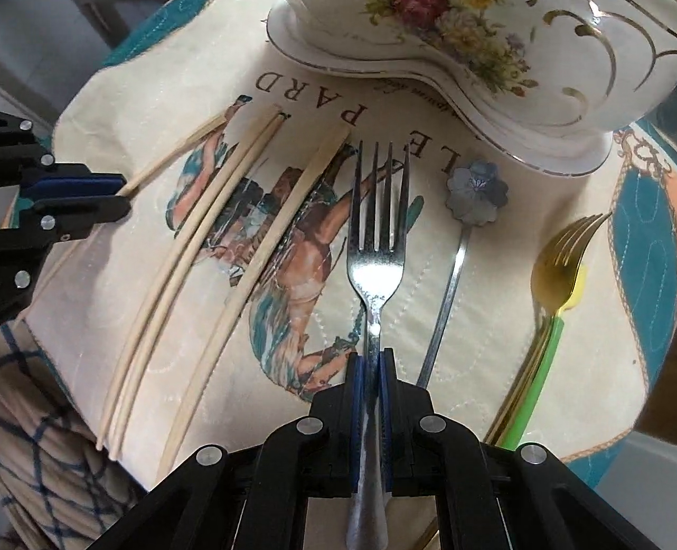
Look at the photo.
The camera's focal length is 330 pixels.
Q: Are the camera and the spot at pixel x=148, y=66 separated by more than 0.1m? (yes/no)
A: Yes
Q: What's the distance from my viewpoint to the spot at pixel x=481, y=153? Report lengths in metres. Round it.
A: Approx. 0.13m
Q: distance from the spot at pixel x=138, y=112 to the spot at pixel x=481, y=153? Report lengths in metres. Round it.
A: Approx. 0.19m
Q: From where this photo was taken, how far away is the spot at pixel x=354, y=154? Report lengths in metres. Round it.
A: Approx. 0.14m
